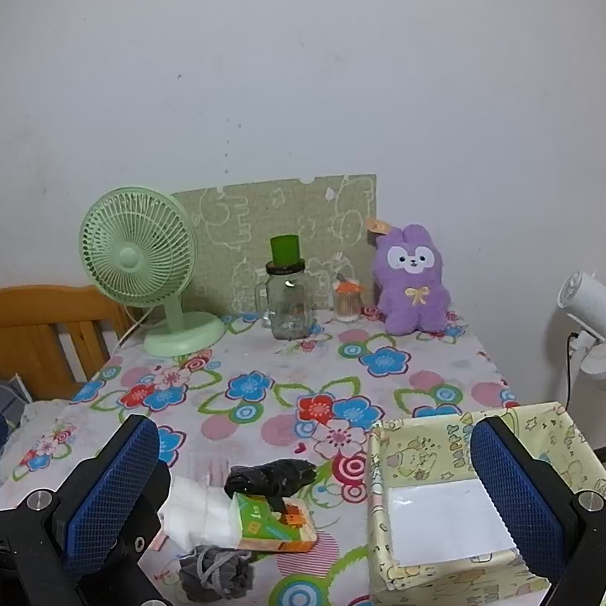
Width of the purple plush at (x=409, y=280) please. 12.3 centimeters
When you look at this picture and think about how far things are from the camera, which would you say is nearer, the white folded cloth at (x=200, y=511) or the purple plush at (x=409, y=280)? The white folded cloth
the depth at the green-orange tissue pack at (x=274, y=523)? 29.5 centimeters
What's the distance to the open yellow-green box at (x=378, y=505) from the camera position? 24.1 centimeters
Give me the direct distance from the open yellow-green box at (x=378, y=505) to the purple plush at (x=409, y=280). 49.3 centimeters
